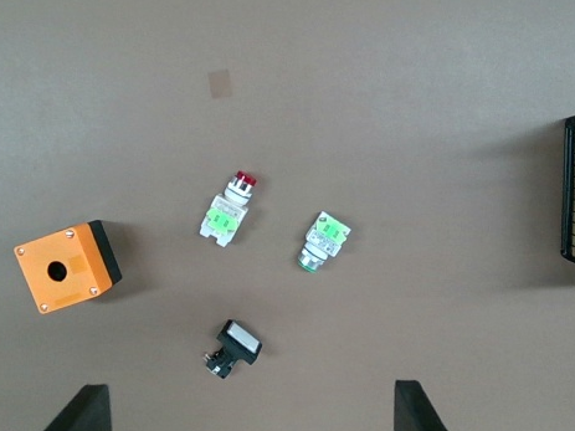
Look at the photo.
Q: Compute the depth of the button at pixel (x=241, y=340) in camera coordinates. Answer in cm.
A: 54.7 cm
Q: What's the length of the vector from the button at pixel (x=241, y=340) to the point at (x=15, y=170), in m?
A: 0.329 m
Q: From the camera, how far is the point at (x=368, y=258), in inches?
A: 21.8 in
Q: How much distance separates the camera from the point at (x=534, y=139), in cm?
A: 52.9 cm
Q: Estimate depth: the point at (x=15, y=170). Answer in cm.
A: 55.6 cm
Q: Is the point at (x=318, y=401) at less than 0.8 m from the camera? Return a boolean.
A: true
